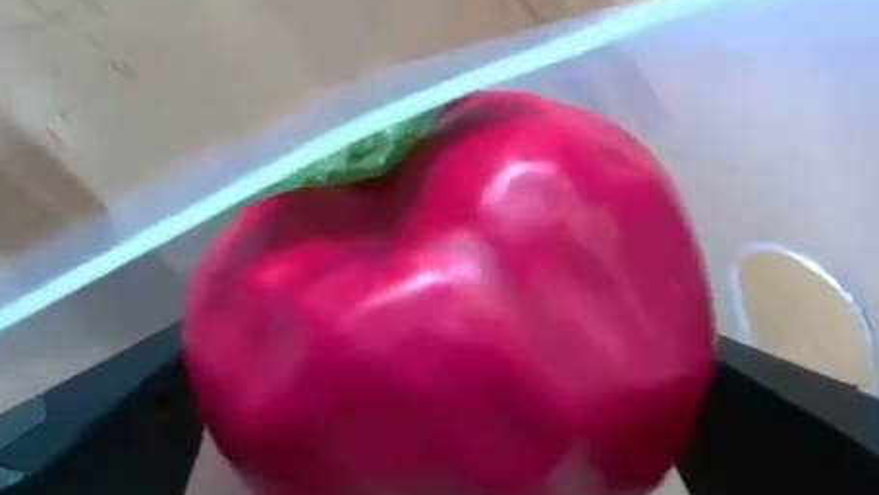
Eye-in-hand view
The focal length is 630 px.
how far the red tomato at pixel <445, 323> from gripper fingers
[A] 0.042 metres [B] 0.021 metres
[A]
